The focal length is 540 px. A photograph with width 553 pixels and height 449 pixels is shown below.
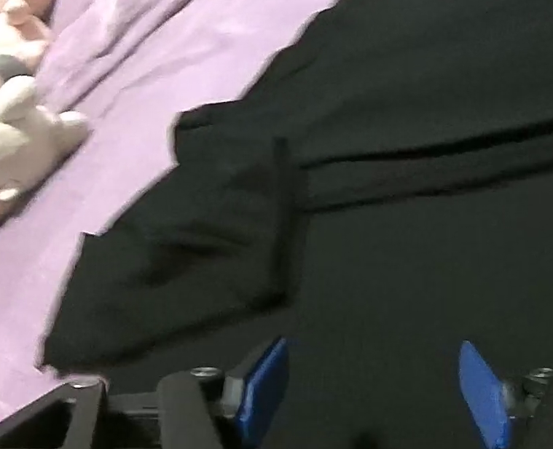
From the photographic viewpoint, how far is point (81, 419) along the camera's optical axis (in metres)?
0.080

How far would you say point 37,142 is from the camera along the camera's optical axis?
748 mm

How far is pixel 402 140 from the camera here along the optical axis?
0.796 feet

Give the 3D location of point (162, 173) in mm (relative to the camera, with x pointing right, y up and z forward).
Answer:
(-101, 44, 467)

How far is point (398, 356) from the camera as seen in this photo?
0.184 m

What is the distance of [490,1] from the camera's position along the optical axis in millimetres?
255

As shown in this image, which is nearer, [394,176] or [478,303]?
[478,303]

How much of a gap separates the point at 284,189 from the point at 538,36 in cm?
15.1

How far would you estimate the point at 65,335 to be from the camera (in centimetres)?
38.2

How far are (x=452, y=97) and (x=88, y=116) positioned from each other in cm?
70.8

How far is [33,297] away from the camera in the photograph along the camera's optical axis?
54.5 cm

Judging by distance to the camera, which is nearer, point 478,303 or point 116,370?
point 478,303

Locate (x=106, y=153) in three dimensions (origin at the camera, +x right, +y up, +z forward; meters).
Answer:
(-0.206, 0.084, 0.625)

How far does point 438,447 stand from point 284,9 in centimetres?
43.5

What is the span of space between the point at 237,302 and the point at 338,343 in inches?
2.87

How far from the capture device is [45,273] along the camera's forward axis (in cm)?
55.6

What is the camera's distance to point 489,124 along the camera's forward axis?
0.682 ft

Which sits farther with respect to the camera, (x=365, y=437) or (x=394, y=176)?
(x=394, y=176)

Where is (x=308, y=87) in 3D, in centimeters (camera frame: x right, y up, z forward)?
(1.9, 8.7, 33.9)

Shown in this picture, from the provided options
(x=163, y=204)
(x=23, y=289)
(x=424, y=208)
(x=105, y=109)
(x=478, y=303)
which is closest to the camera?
(x=478, y=303)

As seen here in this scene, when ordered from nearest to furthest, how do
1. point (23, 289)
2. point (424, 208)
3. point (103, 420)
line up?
point (103, 420) < point (424, 208) < point (23, 289)

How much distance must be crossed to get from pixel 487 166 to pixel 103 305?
26.9 cm
